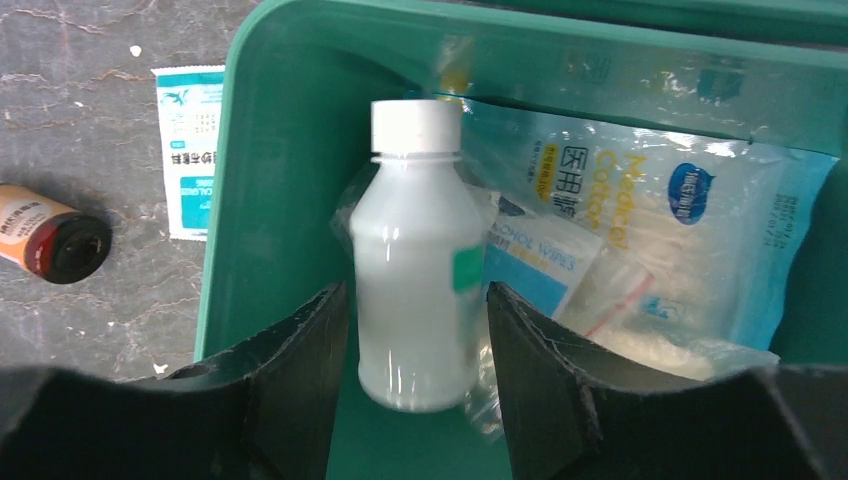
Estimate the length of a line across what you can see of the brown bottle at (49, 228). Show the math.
Real size ≈ 4.2 cm
Edges: (32, 271), (60, 204)
Size in the image = √((60 - 32)² + (271 - 204)²) = 73 px
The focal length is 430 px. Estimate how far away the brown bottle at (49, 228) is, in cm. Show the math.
Depth = focal length · real size / size in the image = 430 · 4.2 / 73 = 24.7 cm
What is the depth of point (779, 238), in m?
0.170
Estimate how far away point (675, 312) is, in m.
0.167
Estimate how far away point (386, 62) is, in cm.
15.8
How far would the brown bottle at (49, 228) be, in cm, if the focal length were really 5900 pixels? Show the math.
Depth = focal length · real size / size in the image = 5900 · 4.2 / 73 = 339.5 cm
